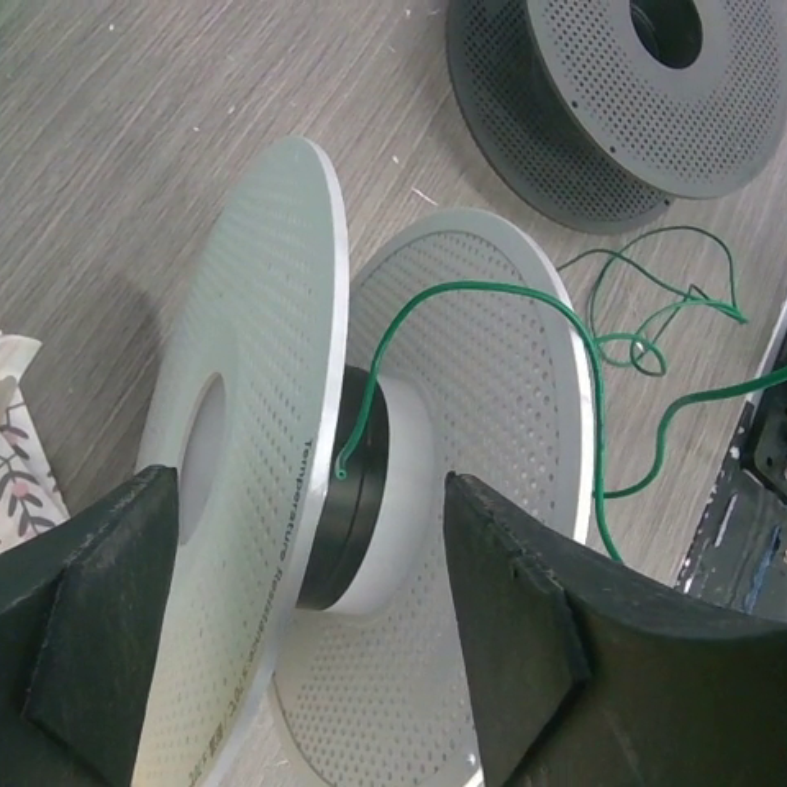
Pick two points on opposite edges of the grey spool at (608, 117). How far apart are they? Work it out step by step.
Actual size ≈ 18.8 cm
Edges: (464, 117), (784, 117)
Apparent size = 784 - 464 = 320 px
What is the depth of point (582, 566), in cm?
9.1
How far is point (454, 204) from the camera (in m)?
0.393
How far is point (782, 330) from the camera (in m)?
0.498
